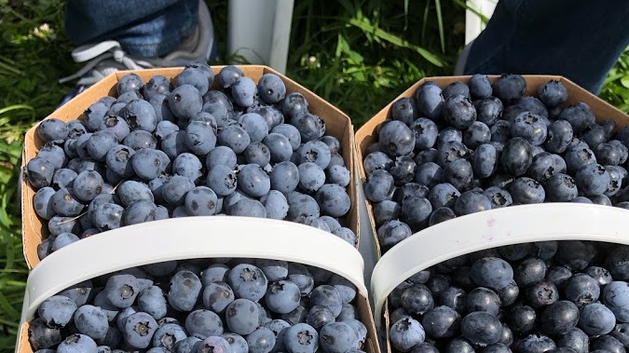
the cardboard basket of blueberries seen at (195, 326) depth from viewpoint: 446 millimeters
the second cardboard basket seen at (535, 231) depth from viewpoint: 461 millimeters
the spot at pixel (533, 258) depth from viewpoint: 488 millimeters
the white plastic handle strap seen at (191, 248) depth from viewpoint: 439 millimeters
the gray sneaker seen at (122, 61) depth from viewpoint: 677 millimeters
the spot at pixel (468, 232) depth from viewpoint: 464 millimeters
